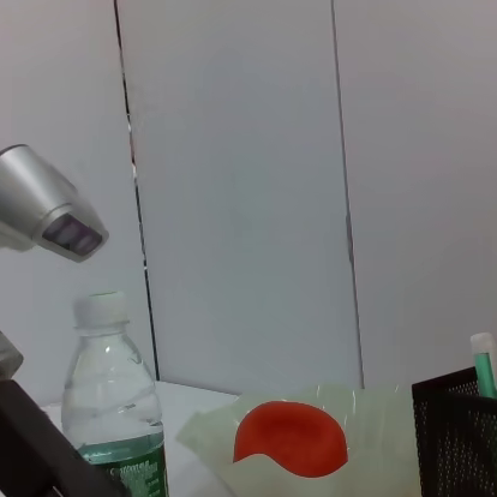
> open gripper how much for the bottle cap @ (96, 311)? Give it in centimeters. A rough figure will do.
I'd put it at 2 centimeters.
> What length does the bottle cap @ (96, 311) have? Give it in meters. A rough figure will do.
0.03 meters end to end.
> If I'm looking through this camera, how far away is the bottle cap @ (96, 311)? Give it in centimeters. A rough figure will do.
Roughly 43 centimeters from the viewpoint.
